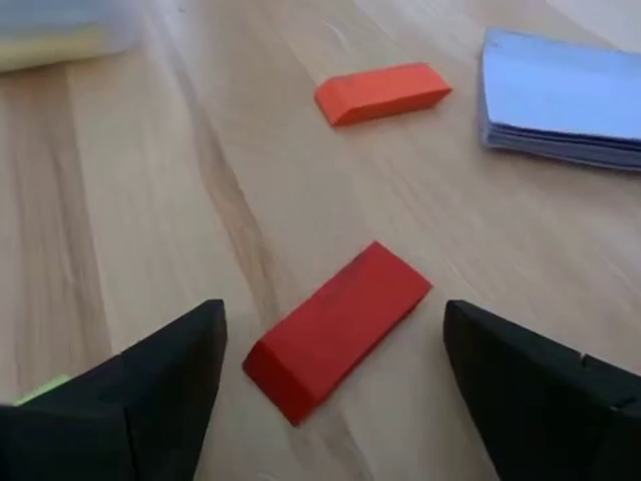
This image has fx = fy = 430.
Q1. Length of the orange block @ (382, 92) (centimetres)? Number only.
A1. 5.1

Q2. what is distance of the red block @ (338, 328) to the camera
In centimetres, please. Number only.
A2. 10.6

